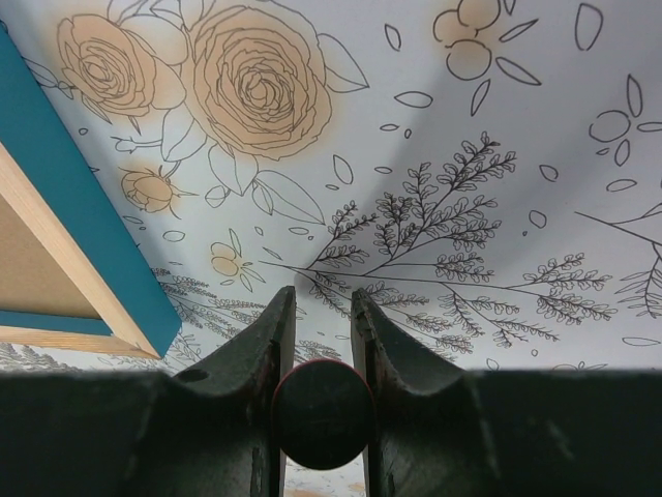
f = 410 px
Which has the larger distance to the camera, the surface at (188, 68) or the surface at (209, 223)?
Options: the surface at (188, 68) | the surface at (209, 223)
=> the surface at (209, 223)
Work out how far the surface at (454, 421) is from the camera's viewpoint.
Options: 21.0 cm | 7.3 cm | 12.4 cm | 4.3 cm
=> 4.3 cm
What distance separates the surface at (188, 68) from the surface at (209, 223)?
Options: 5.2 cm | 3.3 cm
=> 5.2 cm
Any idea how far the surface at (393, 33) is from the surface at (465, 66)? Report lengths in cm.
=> 1.8 cm
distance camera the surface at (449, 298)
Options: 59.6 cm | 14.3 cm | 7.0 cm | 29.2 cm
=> 14.3 cm
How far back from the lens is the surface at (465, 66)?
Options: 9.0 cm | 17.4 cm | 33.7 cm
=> 9.0 cm
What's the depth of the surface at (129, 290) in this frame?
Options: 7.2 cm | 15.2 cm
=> 15.2 cm
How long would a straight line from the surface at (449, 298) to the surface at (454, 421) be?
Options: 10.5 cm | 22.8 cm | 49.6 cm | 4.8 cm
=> 10.5 cm
